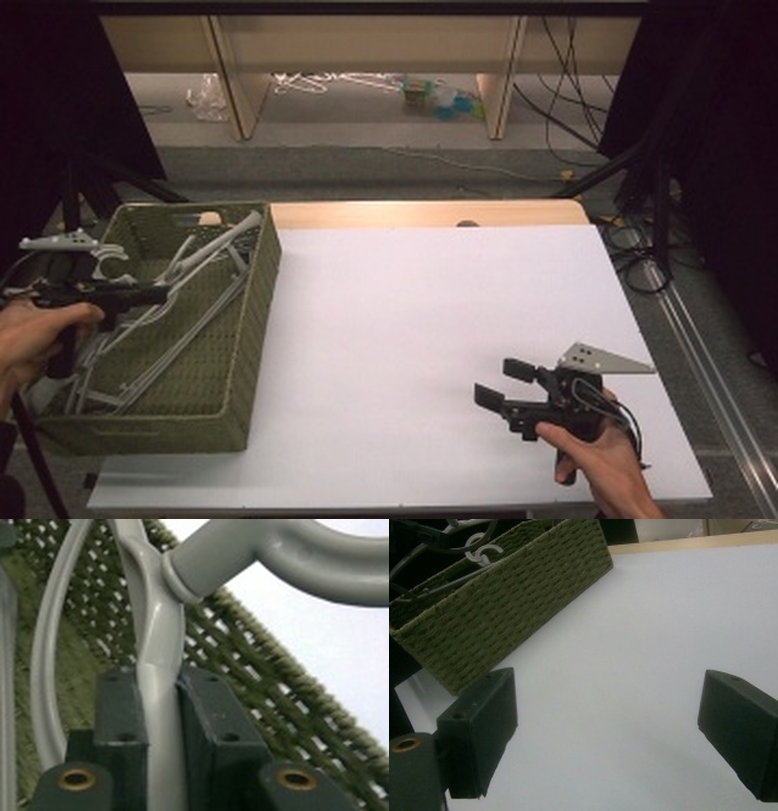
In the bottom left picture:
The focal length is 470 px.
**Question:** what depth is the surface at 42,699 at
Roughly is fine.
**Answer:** approx. 17cm

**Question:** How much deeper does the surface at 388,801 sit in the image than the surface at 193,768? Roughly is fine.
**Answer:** approx. 11cm

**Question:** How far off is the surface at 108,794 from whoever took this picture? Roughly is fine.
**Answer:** approx. 7cm

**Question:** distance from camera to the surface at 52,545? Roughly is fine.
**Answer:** approx. 29cm

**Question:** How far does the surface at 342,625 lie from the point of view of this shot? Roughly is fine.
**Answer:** approx. 40cm

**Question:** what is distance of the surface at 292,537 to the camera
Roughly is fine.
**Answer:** approx. 9cm

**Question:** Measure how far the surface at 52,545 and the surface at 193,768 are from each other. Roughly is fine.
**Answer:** approx. 24cm

